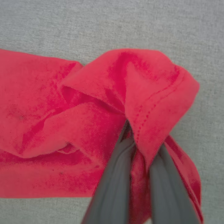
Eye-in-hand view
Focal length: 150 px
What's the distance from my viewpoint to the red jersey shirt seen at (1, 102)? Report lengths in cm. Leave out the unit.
16.6
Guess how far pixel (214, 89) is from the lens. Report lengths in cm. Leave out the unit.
13.2
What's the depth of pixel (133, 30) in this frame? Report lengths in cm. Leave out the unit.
15.1
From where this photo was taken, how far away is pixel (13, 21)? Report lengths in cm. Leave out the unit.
17.4
